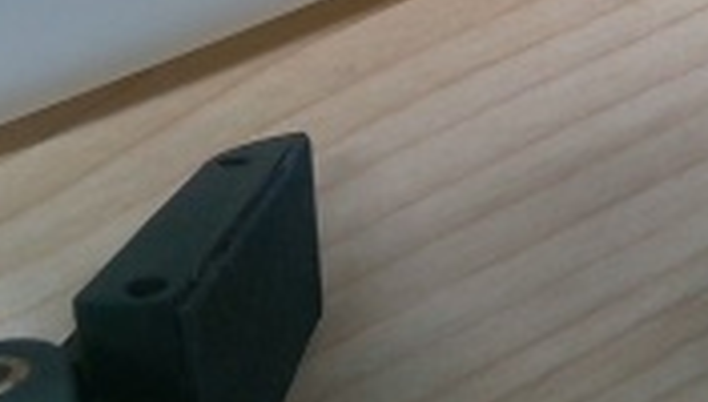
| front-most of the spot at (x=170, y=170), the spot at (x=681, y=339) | The spot at (x=681, y=339) |
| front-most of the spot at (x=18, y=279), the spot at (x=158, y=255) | The spot at (x=158, y=255) |
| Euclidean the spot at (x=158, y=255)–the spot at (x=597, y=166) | 0.059 meters |
